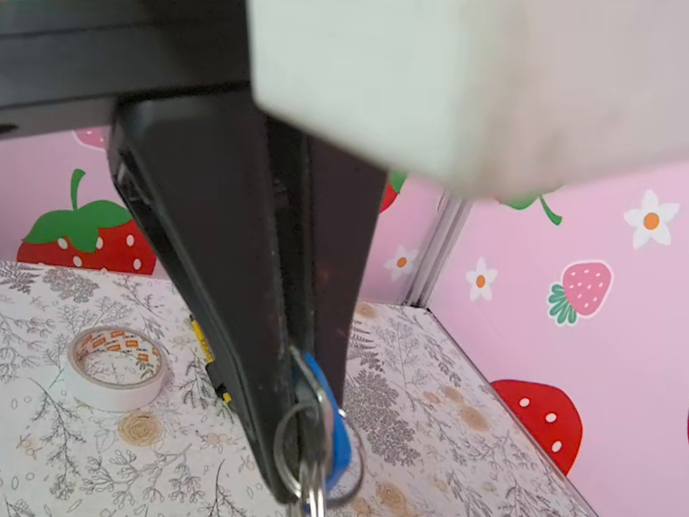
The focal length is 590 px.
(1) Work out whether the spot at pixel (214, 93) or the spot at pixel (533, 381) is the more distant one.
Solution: Farther: the spot at pixel (533, 381)
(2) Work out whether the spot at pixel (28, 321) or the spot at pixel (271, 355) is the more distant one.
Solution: Farther: the spot at pixel (28, 321)
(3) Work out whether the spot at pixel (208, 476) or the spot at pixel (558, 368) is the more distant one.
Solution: Farther: the spot at pixel (558, 368)
